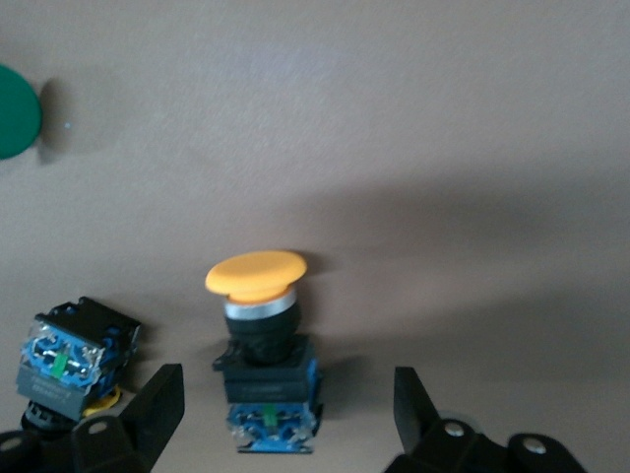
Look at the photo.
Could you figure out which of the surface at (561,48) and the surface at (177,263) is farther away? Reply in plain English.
The surface at (177,263) is more distant.
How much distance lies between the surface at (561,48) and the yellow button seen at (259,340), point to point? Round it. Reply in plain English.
15 cm or so.
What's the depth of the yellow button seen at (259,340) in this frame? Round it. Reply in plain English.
Looks like 14 cm.
